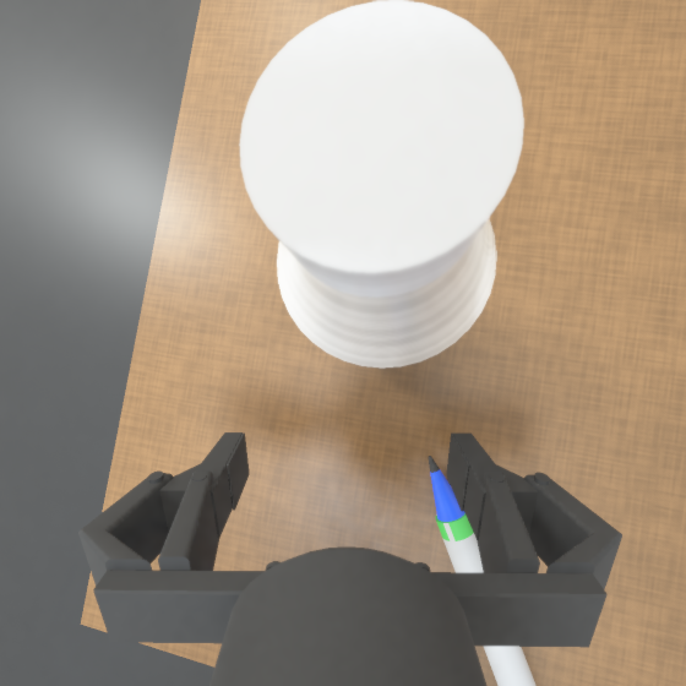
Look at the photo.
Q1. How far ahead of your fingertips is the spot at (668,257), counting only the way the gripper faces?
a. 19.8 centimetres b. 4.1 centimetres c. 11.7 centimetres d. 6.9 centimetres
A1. b

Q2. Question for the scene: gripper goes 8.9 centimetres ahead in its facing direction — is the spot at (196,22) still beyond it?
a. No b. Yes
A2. b

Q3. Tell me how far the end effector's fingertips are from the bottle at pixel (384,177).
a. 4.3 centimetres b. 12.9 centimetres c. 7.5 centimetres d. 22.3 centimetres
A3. b

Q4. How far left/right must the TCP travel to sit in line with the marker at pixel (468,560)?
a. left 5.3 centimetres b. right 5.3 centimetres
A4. b

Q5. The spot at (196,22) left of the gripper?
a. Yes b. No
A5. a

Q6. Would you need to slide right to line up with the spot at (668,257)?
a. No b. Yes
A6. b

